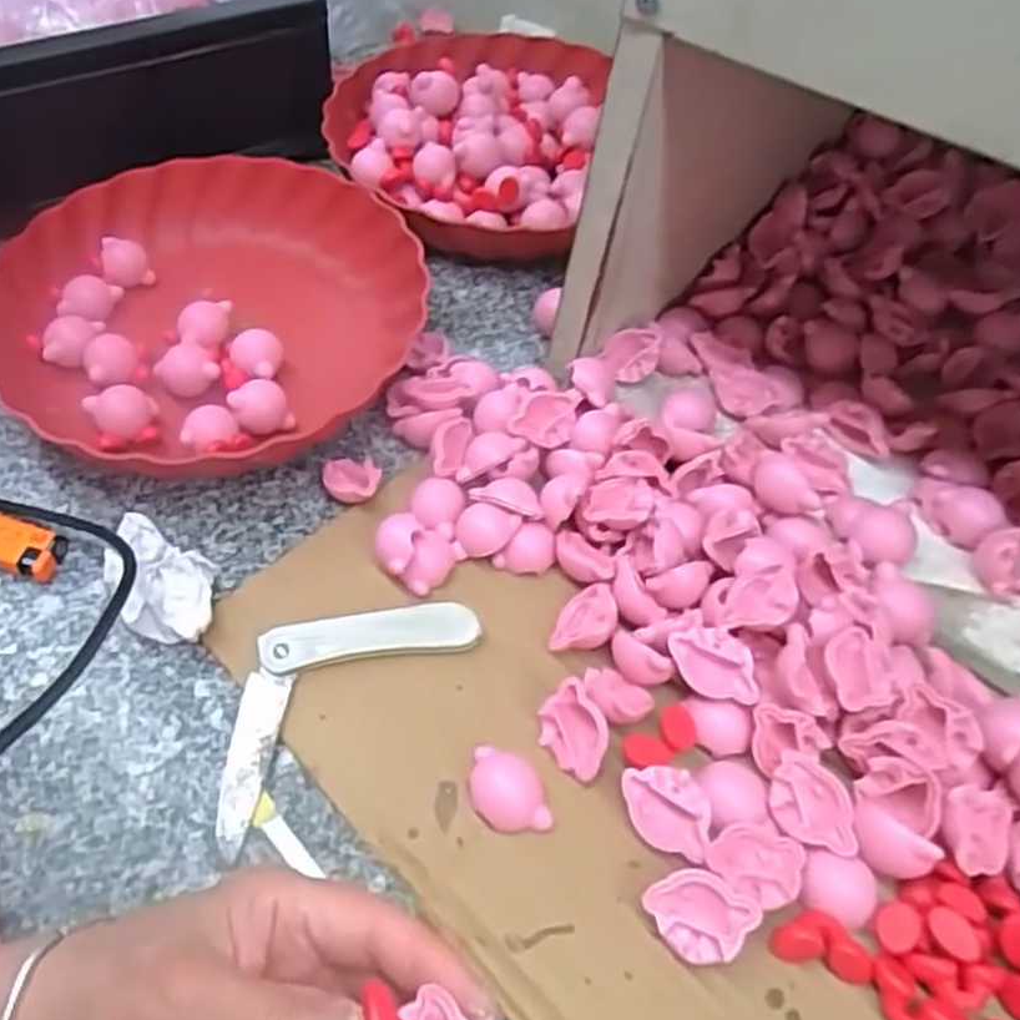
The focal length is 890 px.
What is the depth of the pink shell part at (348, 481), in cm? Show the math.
Opposite edges: (321, 478), (382, 478)
True span parallel to the image plane ~ 3.1 cm
Span in the image = 382 - 321 = 61 px
Distance from the camera = focal length * true span / span in the image = 890 * 3.1 / 61 = 45.2 cm
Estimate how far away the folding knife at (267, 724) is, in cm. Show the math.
Opposite edges: (215, 834), (470, 608)
True span parallel to the image plane ~ 14.6 cm
Span in the image = sqrt((470 - 215)**2 + (834 - 608)**2) = 341 px
Distance from the camera = focal length * true span / span in the image = 890 * 14.6 / 341 = 38.1 cm
